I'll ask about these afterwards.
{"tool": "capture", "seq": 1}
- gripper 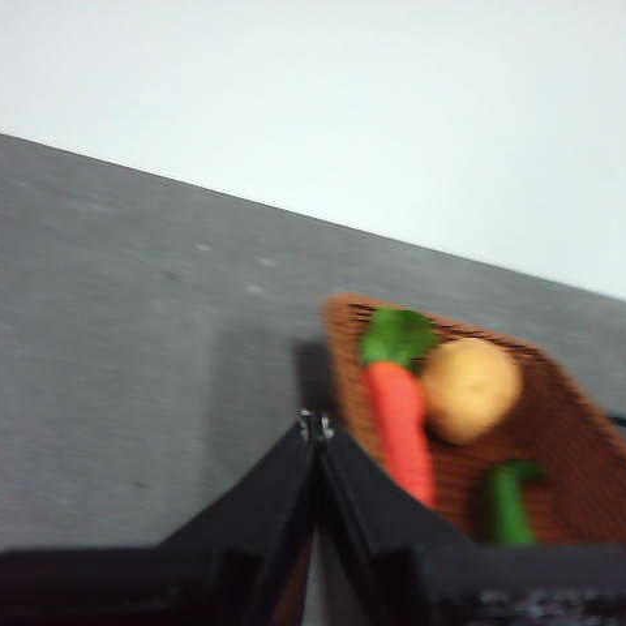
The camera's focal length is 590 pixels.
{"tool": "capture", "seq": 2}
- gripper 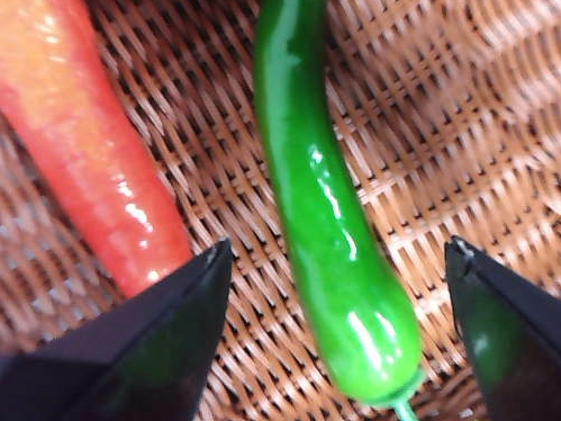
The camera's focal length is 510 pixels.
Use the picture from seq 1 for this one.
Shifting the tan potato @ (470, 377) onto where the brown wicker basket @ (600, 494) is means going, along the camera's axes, 75 millimeters to the right, 69 millimeters down and 12 millimeters back.
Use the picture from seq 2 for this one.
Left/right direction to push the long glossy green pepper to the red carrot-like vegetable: left.
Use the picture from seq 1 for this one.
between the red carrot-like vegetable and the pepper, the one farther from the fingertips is the red carrot-like vegetable.
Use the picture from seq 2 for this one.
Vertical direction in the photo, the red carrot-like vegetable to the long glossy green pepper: down.
